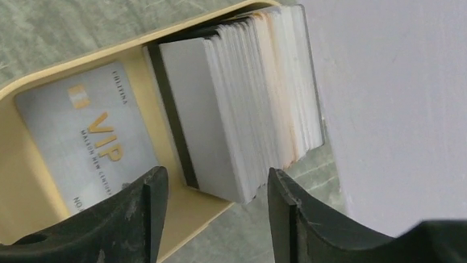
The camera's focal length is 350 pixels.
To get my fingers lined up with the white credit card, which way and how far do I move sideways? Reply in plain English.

My estimate is 7.0 cm to the left.

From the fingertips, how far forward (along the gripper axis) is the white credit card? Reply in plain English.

I'd say 3.8 cm.

